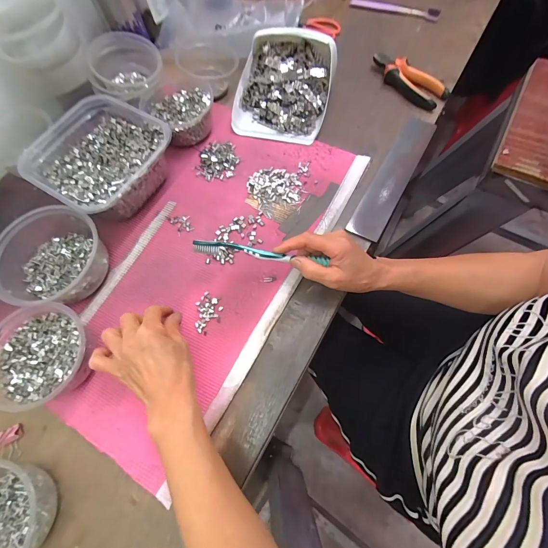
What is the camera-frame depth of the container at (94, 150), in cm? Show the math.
Edges: (46, 130), (160, 187)
True size parallel to the image plane: about 19.3 cm
Size in pixels = sqrt((160 - 46)^2 + (187 - 130)^2) = 127 px
Focal length: about 300 px
Distance = focal length * true size / size in pixels = 300 * 19.3 / 127 = 45.6 cm
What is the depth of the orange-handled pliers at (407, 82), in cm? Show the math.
Edges: (373, 55), (444, 100)
True size parallel to the image plane: about 14.9 cm
Size in pixels = sqrt((444 - 373)^2 + (100 - 55)^2) = 84 px
Distance = focal length * true size / size in pixels = 300 * 14.9 / 84 = 53.2 cm
